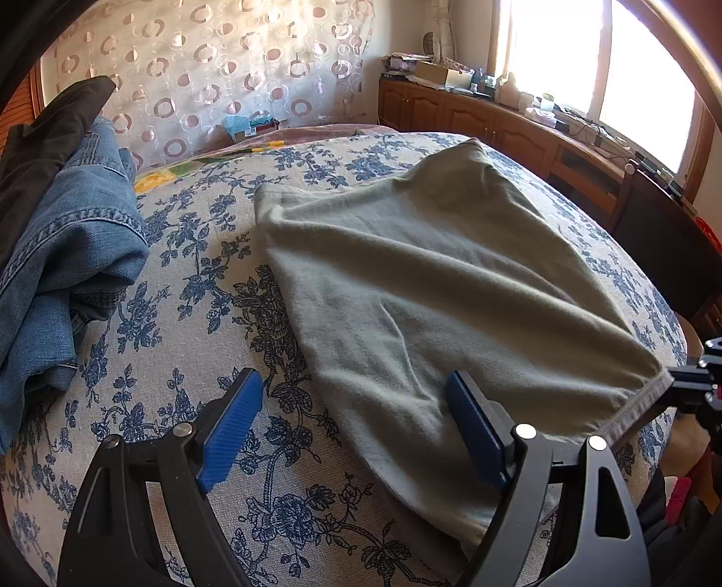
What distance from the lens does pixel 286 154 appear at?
29.2 centimetres

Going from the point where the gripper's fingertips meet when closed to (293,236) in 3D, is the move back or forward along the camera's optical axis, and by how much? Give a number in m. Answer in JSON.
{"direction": "forward", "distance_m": 0.033}

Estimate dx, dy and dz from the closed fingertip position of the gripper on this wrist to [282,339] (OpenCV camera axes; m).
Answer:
(-0.036, -0.017, 0.006)

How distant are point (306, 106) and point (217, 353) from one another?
2071mm

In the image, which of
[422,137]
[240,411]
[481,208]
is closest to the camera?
[240,411]

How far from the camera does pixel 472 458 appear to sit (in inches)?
3.05

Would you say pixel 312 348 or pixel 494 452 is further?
pixel 312 348

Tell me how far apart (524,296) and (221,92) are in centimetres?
205.3

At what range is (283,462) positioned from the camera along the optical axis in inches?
3.89

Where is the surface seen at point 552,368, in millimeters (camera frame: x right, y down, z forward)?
(102, 33, 115)

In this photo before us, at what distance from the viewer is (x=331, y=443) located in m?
0.105

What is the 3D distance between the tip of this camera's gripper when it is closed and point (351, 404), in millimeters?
25

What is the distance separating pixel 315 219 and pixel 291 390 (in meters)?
0.116

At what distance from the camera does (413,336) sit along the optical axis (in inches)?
5.10

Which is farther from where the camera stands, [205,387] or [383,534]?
[205,387]

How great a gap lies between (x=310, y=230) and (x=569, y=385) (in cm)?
16.9

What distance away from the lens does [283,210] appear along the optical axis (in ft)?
0.602

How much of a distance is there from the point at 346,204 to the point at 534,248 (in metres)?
0.140

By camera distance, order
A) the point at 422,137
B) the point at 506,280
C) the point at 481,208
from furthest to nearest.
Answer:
the point at 422,137
the point at 481,208
the point at 506,280

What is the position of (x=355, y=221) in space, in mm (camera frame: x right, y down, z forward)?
(1, -57, 186)

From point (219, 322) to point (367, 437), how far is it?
9.9 centimetres

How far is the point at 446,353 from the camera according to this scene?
0.123 meters

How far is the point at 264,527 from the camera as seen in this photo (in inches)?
3.13

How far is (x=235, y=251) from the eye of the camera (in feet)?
0.586

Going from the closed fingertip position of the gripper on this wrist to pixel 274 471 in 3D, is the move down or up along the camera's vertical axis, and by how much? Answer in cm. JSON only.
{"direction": "down", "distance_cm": 3.3}

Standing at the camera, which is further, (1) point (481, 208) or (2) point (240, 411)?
(1) point (481, 208)

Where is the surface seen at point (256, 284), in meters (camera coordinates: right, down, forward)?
(-0.058, -0.012, 0.159)
